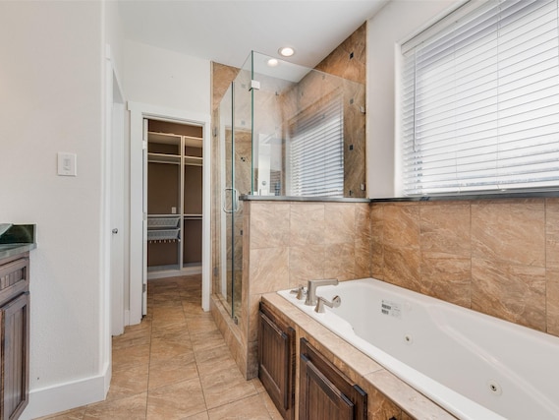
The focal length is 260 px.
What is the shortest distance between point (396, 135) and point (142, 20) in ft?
8.02

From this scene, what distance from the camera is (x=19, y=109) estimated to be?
133 cm

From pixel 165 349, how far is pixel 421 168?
95.1 inches

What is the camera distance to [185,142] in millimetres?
4109

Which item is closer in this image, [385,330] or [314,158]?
[385,330]

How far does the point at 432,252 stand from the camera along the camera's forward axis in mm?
1707

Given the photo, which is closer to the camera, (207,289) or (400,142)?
(400,142)

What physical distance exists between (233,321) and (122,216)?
1.42 metres

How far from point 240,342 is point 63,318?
3.53 ft

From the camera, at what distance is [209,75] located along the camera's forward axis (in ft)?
9.69

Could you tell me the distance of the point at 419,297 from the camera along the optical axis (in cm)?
169

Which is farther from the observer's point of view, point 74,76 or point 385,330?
point 385,330

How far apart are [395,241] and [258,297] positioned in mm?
1111

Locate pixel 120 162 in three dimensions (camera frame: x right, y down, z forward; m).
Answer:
(-1.48, -0.44, 2.34)

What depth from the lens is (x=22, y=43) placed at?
52.3 inches

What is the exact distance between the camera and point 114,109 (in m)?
2.40

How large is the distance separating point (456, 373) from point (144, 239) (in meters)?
2.66

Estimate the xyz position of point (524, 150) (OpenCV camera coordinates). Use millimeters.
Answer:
(1276, -308, 1356)

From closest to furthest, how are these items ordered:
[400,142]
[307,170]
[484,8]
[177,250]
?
[484,8], [400,142], [307,170], [177,250]

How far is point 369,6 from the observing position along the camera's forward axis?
83.1 inches

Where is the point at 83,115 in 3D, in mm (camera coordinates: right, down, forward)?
(-1121, -537, 1433)

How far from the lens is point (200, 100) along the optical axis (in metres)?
2.87

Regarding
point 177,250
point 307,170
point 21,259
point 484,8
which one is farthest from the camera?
point 177,250
